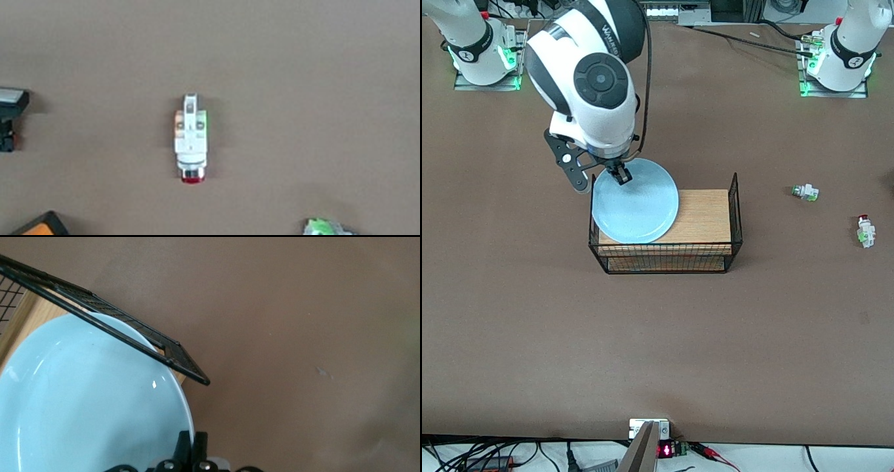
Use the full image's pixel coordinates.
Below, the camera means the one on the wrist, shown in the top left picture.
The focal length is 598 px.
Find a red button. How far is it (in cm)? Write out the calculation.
Position in the image: (193, 142)
Endpoints: (191, 94), (191, 183)
Size in the image = 183 − 94 = 89 px
Actual size ≈ 8.6 cm
Distance from the camera = focal length × actual size / size in the image = 598 × 8.6 / 89 = 57.8 cm
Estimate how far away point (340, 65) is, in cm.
58.8
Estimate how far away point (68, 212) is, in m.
0.603
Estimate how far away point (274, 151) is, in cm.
59.9
